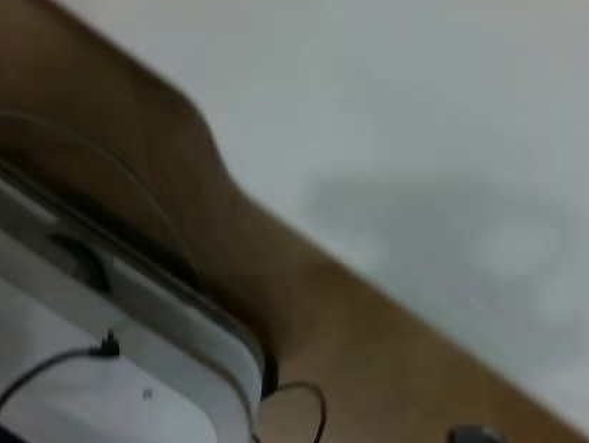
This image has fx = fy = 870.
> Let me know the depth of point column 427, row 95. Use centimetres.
Looks like 45.6 centimetres.
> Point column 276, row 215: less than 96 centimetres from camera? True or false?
True
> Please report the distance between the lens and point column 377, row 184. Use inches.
Somewhere near 18.2 inches.
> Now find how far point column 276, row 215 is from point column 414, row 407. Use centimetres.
The distance is about 89.7 centimetres.
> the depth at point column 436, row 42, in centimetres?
Estimated at 45.4 centimetres.
